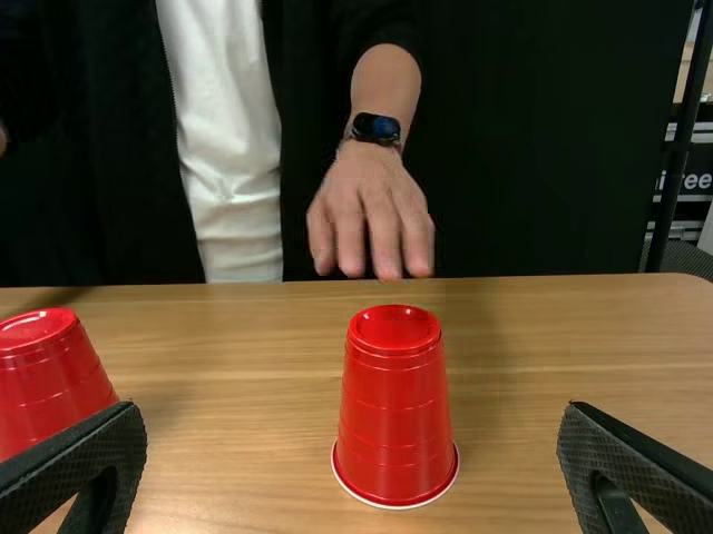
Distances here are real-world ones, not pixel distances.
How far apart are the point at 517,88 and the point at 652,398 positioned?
667 mm

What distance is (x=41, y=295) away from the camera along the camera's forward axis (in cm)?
64.2

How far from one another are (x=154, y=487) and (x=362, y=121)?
13.95 inches

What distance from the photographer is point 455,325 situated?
0.51 m

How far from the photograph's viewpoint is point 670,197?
3.569ft

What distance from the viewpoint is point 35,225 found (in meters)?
0.73

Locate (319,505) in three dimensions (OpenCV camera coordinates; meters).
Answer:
(-0.021, 0.163, 0.294)

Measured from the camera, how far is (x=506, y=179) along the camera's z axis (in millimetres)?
916

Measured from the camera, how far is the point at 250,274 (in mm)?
697

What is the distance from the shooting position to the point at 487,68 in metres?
0.83

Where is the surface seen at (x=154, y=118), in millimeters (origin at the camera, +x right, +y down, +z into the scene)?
(-270, -209, 594)

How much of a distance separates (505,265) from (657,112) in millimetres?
439

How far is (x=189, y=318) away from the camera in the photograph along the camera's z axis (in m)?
0.55

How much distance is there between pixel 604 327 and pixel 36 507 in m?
0.55

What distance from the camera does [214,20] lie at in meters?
0.55

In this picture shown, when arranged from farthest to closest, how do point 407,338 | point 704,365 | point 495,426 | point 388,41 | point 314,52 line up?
point 314,52, point 388,41, point 704,365, point 495,426, point 407,338

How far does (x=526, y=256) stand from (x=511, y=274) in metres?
0.05

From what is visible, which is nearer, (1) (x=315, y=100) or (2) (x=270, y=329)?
(2) (x=270, y=329)

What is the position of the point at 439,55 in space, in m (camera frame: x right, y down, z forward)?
(0.170, -0.405, 0.812)

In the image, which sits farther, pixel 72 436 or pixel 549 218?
pixel 549 218

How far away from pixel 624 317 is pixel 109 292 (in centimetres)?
70.0

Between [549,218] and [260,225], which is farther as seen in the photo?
[549,218]

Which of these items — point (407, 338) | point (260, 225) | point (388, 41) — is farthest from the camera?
point (260, 225)
